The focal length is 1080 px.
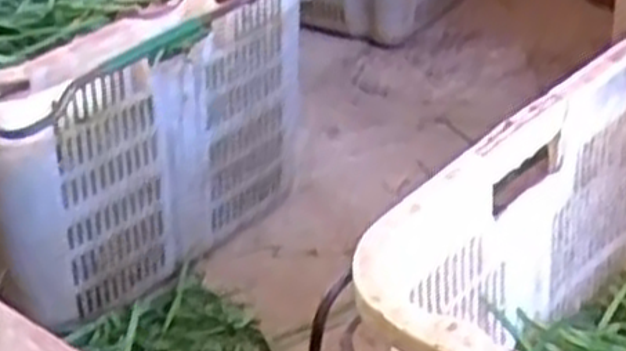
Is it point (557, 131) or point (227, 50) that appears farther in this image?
point (227, 50)

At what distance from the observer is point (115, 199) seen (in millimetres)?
1079

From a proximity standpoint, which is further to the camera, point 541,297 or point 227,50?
point 227,50

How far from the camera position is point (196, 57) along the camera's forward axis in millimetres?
1076

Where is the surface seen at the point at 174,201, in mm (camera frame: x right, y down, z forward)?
(-146, 27, 1153)

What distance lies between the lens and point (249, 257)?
125.1 cm

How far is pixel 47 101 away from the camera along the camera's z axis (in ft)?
3.003

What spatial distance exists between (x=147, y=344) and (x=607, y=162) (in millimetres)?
482

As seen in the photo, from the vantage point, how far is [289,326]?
1131mm

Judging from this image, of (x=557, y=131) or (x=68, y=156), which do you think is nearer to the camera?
(x=557, y=131)

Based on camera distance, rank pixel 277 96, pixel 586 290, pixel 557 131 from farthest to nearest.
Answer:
pixel 277 96 > pixel 586 290 > pixel 557 131

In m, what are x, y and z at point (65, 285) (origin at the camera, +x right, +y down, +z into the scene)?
(-0.245, 0.109, 1.089)

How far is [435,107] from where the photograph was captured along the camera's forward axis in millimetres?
1480

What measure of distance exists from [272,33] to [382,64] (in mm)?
457

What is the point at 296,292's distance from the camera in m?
1.172

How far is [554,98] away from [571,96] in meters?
0.016

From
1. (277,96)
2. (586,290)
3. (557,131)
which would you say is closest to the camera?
(557,131)

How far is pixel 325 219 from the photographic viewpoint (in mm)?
1283

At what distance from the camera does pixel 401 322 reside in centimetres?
65.1

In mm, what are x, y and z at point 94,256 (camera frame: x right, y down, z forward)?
(-217, 80, 1089)

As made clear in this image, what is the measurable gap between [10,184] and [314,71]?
1.966 feet

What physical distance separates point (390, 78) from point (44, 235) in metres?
0.656

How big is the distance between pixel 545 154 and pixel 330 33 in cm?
80.4
